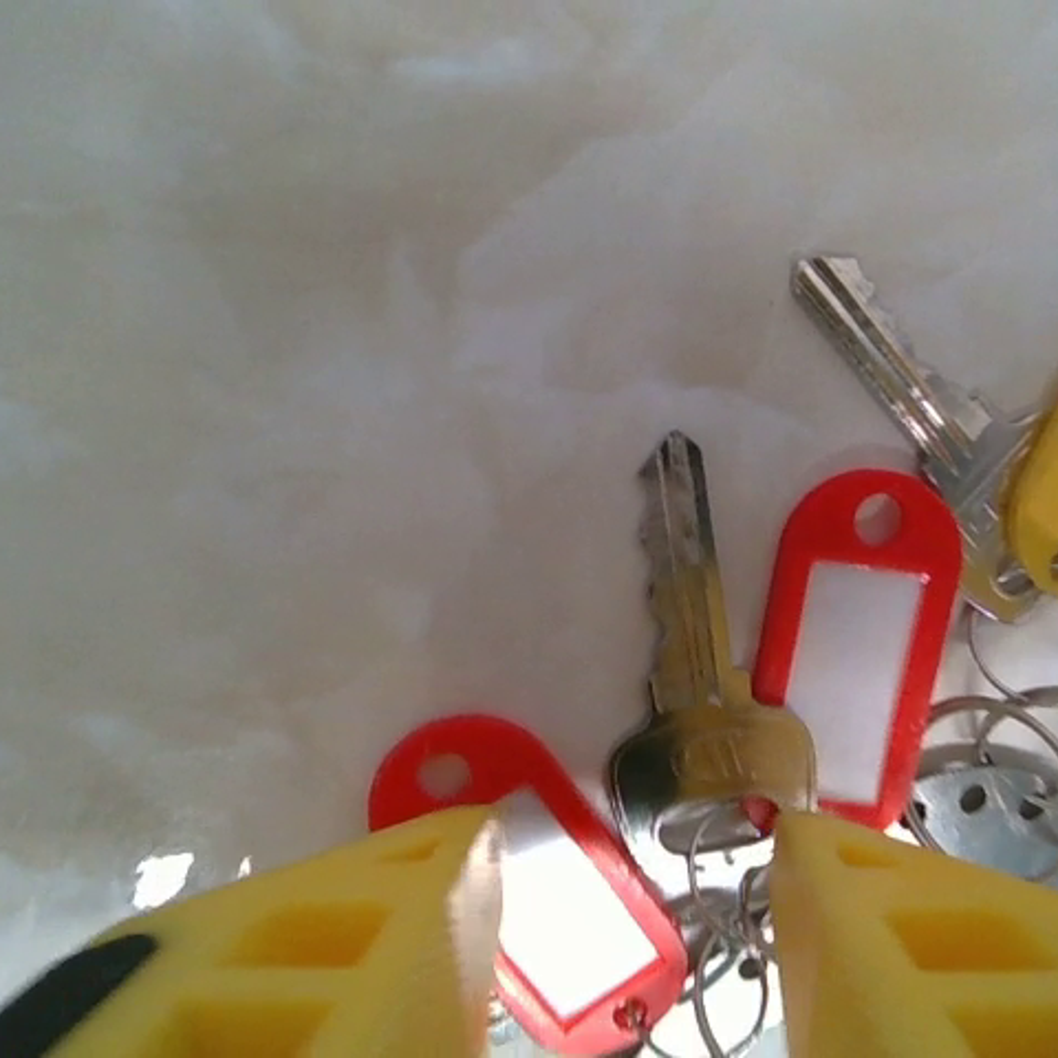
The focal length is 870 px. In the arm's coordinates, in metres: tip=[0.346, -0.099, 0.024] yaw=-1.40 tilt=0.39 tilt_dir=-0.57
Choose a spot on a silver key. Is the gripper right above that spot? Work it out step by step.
Silver key: pixel (970, 446)
Going straight down, the gripper lands at: (618, 815)
Offset right in the image ≈ 0.044 m
Offset up in the image ≈ 0.043 m
Image right, in the arm's axes = (cos(yaw), sin(yaw)) = (cos(-1.40), sin(-1.40)) = (0.170, -0.985)
Image up, in the arm's axes = (-sin(yaw), cos(yaw)) = (0.985, 0.170)
Move = offset right × image right + offset up × image up = 0.044 × (0.170, -0.985) + 0.043 × (0.985, 0.170) = (0.050, -0.036) m
New position = tip + move = (0.346, -0.099) + (0.050, -0.036) = (0.396, -0.135) m
Distance to move = √(0.050² + (-0.036)²) = 0.062 m
Lined up (within 0.02 m)? 0.062 ≥ 0.02, so no
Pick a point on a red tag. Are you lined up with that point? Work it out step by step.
Red tag: pixel (869, 560)
Going straight down, the gripper lands at: (618, 815)
Offset right in the image ≈ 0.030 m
Offset up in the image ≈ 0.029 m
Image right, in the arm's axes = (cos(yaw), sin(yaw)) = (cos(-1.40), sin(-1.40)) = (0.170, -0.985)
Image up, in the arm's axes = (-sin(yaw), cos(yaw)) = (0.985, 0.170)
Move = offset right × image right + offset up × image up = 0.030 × (0.170, -0.985) + 0.029 × (0.985, 0.170) = (0.034, -0.025) m
New position = tip + move = (0.346, -0.099) + (0.034, -0.025) = (0.380, -0.124) m
Distance to move = √(0.034² + (-0.025)²) = 0.042 m
Lined up (within 0.02 m)? 0.042 ≥ 0.02, so no
